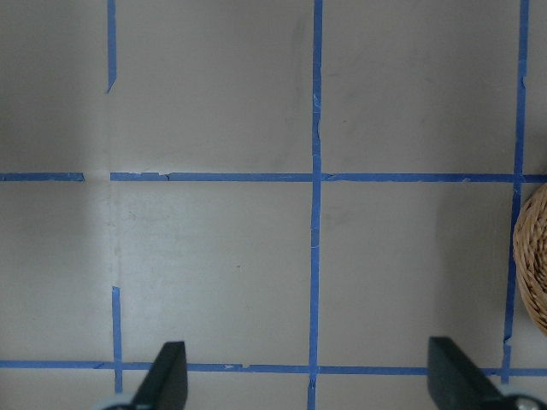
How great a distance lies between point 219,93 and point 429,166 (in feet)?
0.865

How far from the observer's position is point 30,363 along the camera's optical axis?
50.4 cm

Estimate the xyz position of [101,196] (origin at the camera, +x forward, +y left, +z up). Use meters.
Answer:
(0.484, 0.211, 0.011)

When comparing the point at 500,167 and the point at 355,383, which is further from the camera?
the point at 355,383

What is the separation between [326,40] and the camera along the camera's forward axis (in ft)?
1.505

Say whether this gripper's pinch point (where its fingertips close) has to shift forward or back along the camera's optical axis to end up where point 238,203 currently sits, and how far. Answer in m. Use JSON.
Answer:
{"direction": "forward", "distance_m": 0.319}

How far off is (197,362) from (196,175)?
23.6 centimetres

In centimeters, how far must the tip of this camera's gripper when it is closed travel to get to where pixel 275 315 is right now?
34.1

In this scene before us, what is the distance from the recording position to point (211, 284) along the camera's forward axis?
19.30 inches

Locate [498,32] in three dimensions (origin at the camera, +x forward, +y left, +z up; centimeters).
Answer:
(45.3, -25.7, 20.0)

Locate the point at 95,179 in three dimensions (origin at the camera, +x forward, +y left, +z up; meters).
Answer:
(0.482, 0.218, 0.032)

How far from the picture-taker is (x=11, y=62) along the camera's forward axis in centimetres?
47.2

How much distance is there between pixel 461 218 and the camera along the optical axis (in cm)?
47.5

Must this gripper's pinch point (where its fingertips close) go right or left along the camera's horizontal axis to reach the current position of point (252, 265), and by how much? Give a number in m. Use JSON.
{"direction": "left", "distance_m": 0.039}

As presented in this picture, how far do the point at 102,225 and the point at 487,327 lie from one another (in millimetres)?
490

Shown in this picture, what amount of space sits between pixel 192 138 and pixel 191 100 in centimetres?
4.5

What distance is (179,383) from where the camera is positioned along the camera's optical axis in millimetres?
135

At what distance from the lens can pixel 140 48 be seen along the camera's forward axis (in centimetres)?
46.5

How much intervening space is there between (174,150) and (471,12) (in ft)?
1.243

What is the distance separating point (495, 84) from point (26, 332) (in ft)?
2.128

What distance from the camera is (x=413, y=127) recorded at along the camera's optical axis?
467 millimetres

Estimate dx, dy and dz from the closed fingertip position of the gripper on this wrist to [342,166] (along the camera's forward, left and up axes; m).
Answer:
(0.313, -0.068, 0.105)

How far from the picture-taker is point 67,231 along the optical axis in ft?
1.604
